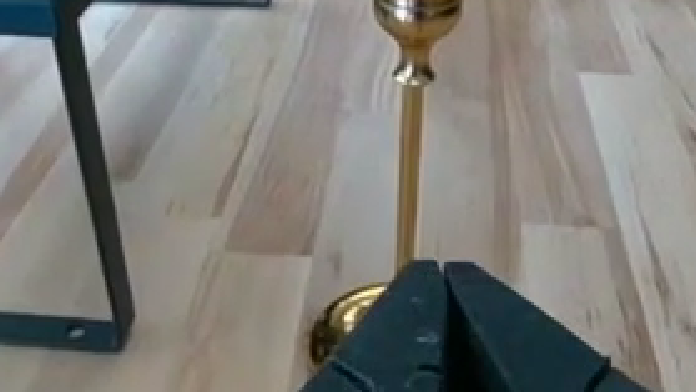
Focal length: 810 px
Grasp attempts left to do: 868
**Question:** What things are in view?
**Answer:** A shiny brass stand with a round base, a dark metal frame with a blue part, and the dark gripper fingers are in view over a wood-plank surface.

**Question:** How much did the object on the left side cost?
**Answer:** The photo doesn't show what it cost, so I can't tell.

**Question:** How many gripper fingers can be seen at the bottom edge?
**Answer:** Two

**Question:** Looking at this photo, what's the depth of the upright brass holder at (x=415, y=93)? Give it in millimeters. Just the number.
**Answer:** 227

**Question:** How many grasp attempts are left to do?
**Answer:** There are 868 grasp attempts left to do.

